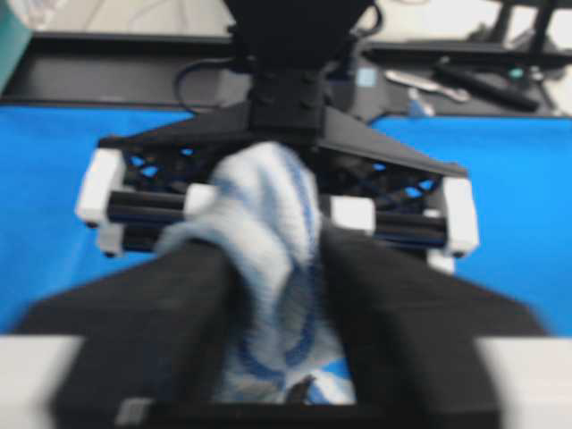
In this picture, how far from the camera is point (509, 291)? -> approximately 19.6 in
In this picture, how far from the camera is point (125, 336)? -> approximately 3.0 in
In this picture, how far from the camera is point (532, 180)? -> approximately 24.0 in
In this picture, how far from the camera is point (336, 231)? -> approximately 5.7 in
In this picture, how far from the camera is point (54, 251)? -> approximately 20.8 in
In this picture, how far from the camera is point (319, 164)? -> approximately 9.0 in
